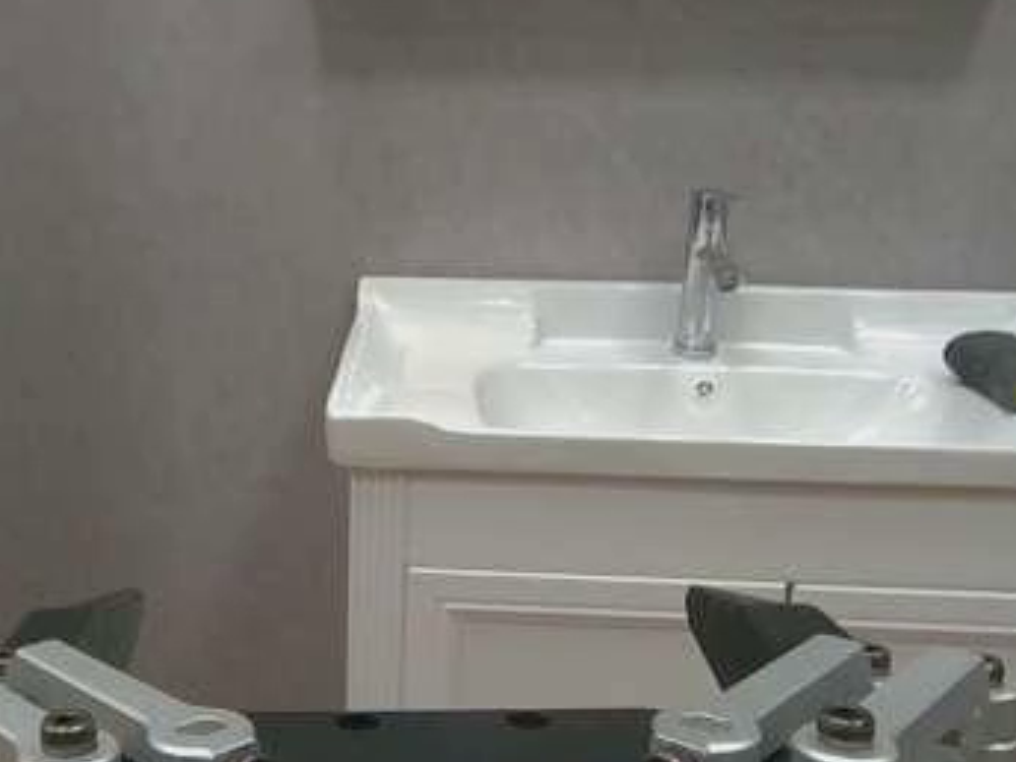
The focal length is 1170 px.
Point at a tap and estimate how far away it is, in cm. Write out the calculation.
Position in the image: (716, 276)
Edges: (702, 360), (722, 189)
Size in pixels = √((722 - 702)² + (360 - 189)²) = 172 px
Real size ≈ 19.7 cm
Depth = focal length · real size / size in pixels = 1170 · 19.7 / 172 = 134.0 cm
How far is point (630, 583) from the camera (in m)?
1.008
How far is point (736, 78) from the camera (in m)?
1.349
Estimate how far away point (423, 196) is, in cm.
140.5
